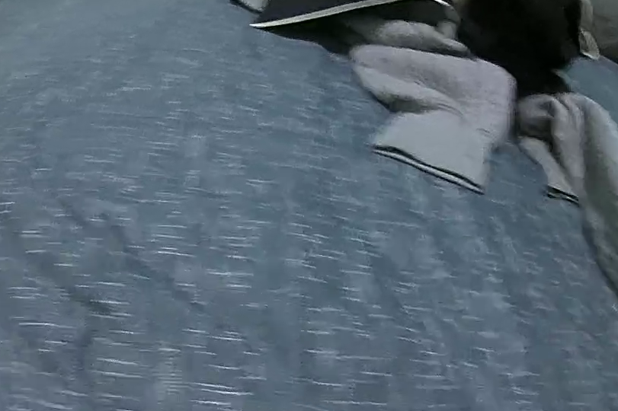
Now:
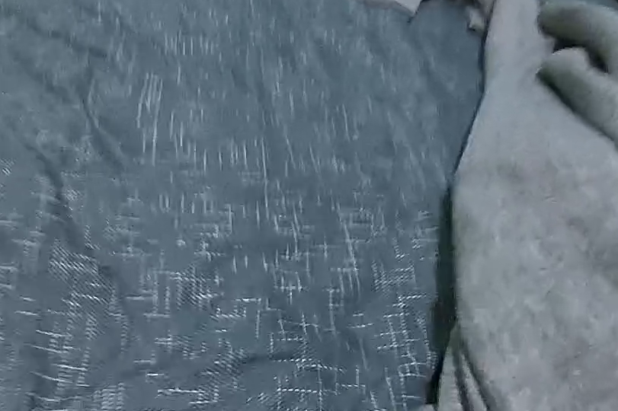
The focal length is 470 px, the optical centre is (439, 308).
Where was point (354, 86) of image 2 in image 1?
[424, 326]
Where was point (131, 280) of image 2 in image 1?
out of view
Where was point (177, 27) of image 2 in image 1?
[197, 245]
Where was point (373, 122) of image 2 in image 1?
[450, 385]
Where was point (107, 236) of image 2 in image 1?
out of view
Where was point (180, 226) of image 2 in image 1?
out of view
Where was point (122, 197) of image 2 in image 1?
out of view
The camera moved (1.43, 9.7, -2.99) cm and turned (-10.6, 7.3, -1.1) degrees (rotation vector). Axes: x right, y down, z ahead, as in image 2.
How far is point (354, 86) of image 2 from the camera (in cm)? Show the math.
In image 1: (424, 326)
Lens distortion: too large to triangulate
Depth by eye ≈ 25.0 cm
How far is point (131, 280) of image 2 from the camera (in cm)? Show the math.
In image 1: out of view, so can't triangulate
Depth by eye ≈ 14.0 cm
